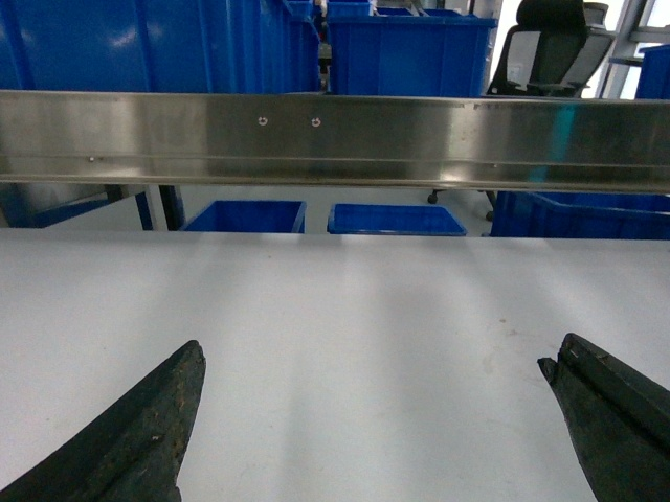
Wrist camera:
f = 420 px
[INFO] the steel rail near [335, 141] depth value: 463 millimetres
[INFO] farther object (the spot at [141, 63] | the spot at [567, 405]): the spot at [141, 63]
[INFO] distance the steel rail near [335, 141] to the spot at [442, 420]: 302 millimetres
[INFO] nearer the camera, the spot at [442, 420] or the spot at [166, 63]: the spot at [442, 420]
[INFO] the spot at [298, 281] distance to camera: 473 millimetres
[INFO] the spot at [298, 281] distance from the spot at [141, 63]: 281 millimetres
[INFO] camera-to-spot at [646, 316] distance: 431 millimetres
